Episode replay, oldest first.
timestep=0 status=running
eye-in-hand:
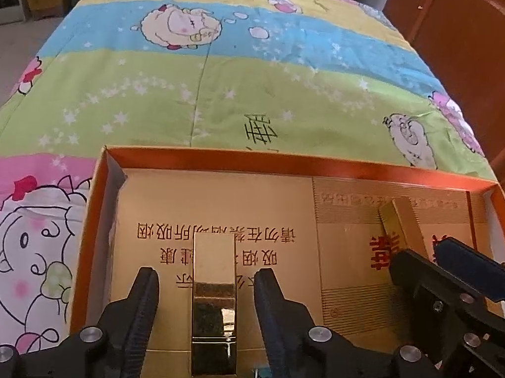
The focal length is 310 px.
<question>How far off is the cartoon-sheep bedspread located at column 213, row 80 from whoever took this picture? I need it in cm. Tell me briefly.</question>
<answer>About 22.9 cm.</answer>
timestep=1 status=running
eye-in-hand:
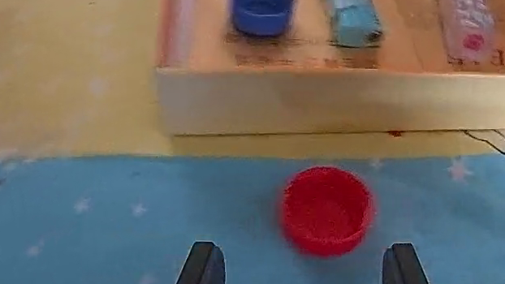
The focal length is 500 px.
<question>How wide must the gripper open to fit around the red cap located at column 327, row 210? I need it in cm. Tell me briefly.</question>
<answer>About 3.1 cm across.</answer>
